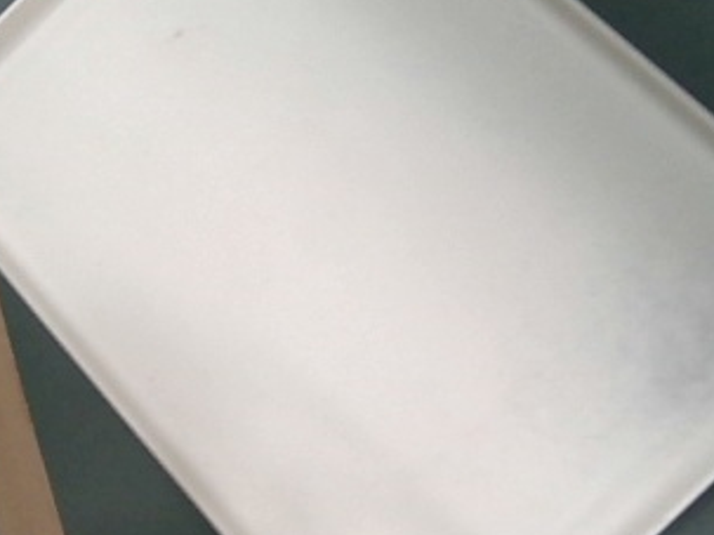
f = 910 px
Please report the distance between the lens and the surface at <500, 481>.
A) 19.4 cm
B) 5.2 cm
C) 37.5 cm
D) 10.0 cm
C
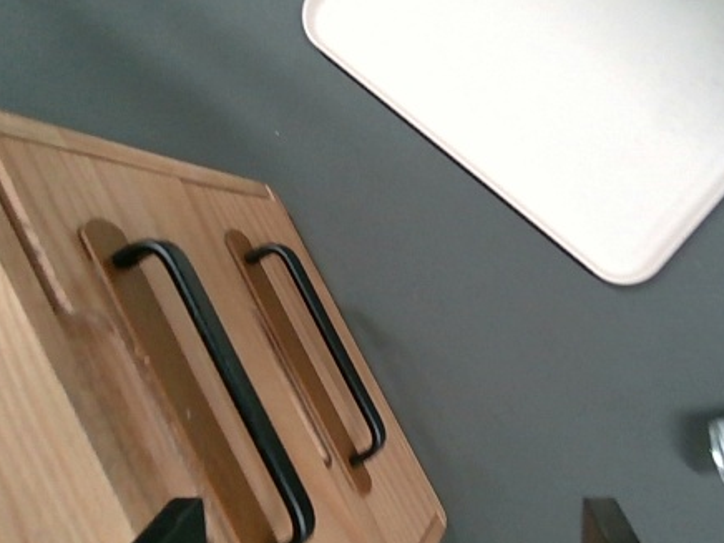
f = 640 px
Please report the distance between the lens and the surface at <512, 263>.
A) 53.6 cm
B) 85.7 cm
A
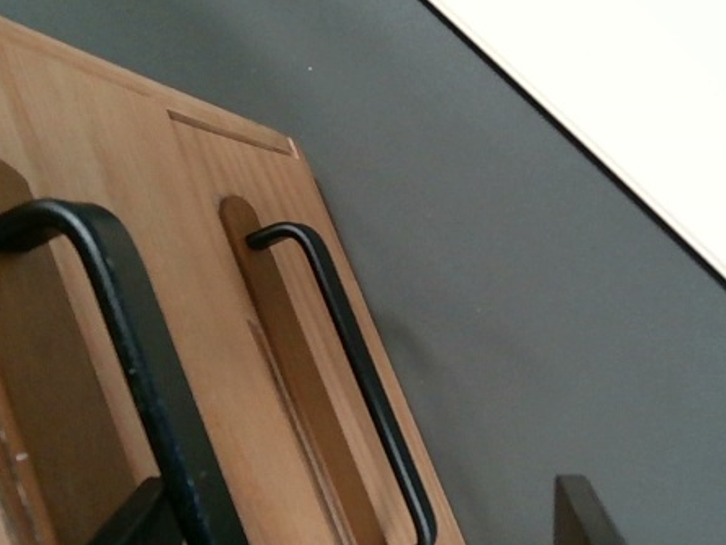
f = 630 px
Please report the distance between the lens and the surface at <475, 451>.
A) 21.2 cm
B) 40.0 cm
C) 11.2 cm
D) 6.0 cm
B
